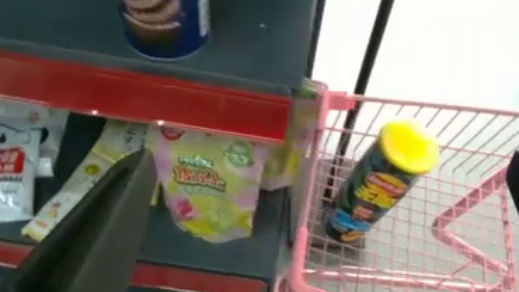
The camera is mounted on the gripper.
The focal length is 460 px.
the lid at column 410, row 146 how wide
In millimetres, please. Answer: 64 millimetres
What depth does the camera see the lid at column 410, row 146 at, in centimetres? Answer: 48.0 centimetres
